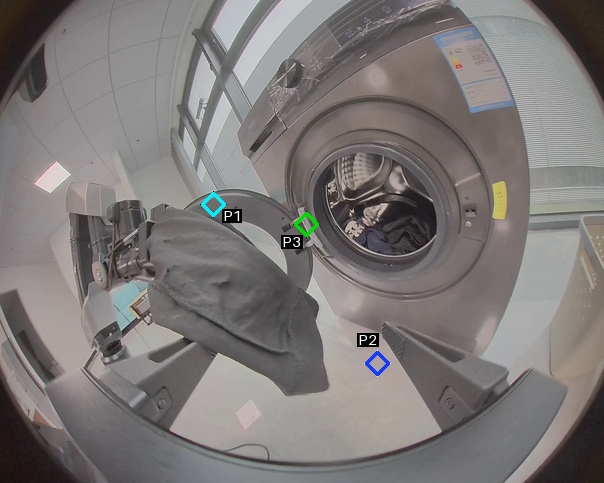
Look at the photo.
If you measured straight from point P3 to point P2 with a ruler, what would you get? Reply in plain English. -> Looks like 51.5 cm.
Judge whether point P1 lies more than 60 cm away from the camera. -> No
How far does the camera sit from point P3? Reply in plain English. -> Its depth is about 46.8 cm.
